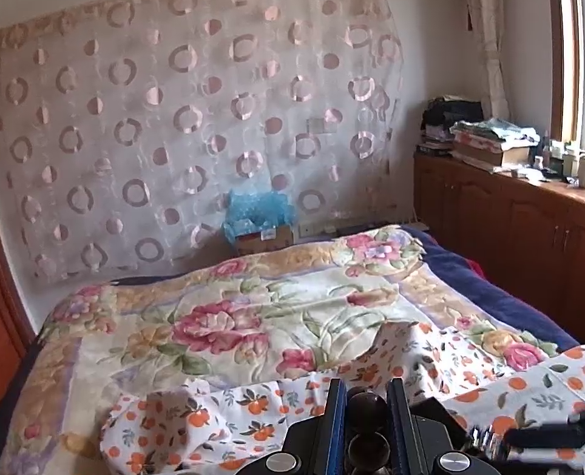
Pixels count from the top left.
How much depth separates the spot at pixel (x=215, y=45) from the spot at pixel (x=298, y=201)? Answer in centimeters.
Around 39 centimetres, I think.
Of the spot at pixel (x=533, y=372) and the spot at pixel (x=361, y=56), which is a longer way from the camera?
I think the spot at pixel (x=361, y=56).
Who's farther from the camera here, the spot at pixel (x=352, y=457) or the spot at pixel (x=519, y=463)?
That would be the spot at pixel (x=519, y=463).
